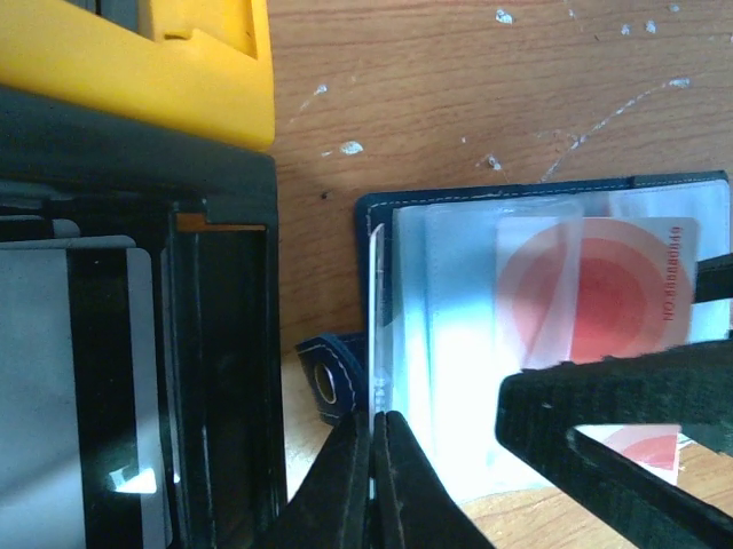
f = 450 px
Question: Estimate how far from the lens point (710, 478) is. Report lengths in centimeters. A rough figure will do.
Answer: 20 centimeters

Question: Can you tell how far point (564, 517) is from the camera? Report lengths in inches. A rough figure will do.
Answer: 7 inches

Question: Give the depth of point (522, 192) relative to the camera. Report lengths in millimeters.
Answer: 150 millimeters

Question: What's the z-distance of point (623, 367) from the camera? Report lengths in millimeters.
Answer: 80 millimeters

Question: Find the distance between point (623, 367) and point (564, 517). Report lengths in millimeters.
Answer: 124 millimeters

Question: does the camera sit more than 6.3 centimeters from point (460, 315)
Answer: yes

